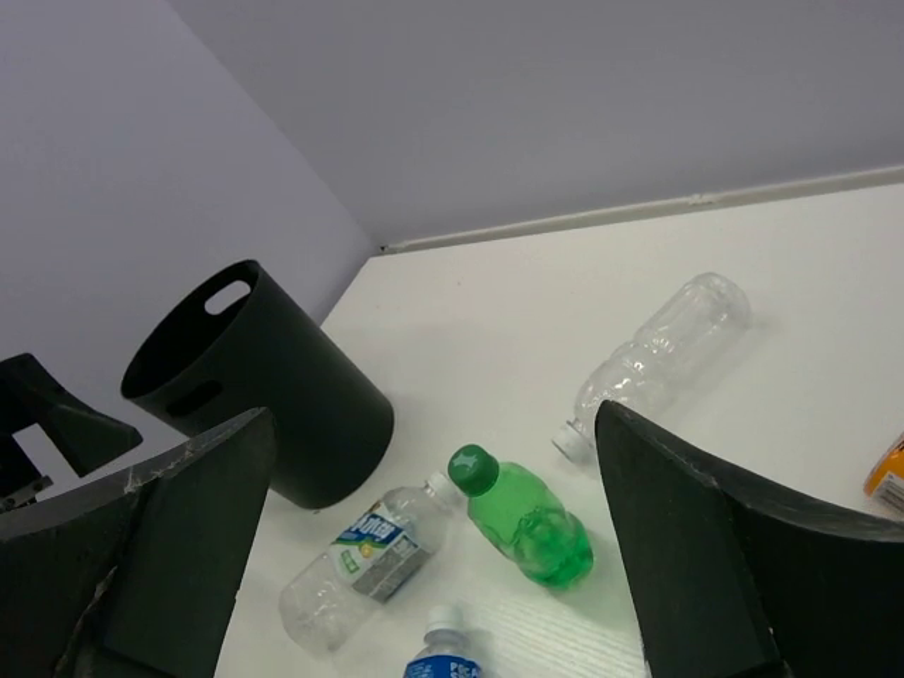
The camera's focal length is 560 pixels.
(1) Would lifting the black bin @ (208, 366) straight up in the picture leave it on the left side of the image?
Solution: Yes.
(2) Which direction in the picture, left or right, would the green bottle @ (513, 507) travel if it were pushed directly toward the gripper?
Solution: Left.
